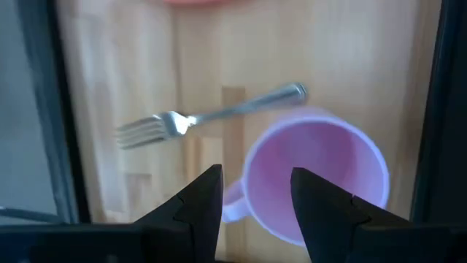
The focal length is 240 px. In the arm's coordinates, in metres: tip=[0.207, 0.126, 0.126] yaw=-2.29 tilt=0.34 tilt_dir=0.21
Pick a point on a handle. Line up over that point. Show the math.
Handle: at (289, 96)
Where the gripper would land: (282, 134)
Gap right in the picture ≈ 0.005 m
Gap up in the picture ≈ 0.038 m
Picture right, in the arm's axes = (cos(yaw), sin(yaw)) = (cos(-2.29), sin(-2.29)) = (-0.659, -0.752)
Picture up, in the arm's axes = (-sin(yaw), cos(yaw)) = (0.752, -0.659)
Move = gap right * picture right + gap up * picture up = 0.005 * (-0.659, -0.752) + 0.038 * (0.752, -0.659) = (0.025, -0.029) m
Goal = tip + move = (0.207, 0.126) + (0.025, -0.029) = (0.232, 0.097) m
Length of the move = sqrt(0.025^2 + (-0.029)^2) = 0.038 m
Lined up before the move (within 0.02 m)? 0.038 >= 0.02, so no
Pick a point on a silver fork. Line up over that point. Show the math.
Silver fork: at (164, 126)
Where the gripper would land: (282, 134)
Gap right in the picture ≈ -0.131 m
Gap up in the picture ≈ 0.005 m
Picture right, in the arm's axes = (cos(yaw), sin(yaw)) = (cos(-2.29), sin(-2.29)) = (-0.659, -0.752)
Picture up, in the arm's axes = (-sin(yaw), cos(yaw)) = (0.752, -0.659)
Move = gap right * picture right + gap up * picture up = -0.131 * (-0.659, -0.752) + 0.005 * (0.752, -0.659) = (0.090, 0.095) m
Goal = tip + move = (0.207, 0.126) + (0.090, 0.095) = (0.297, 0.221) m
Length of the move = sqrt(0.090^2 + 0.095^2) = 0.131 m
Lined up before the move (within 0.02 m)? 0.131 >= 0.02, so no
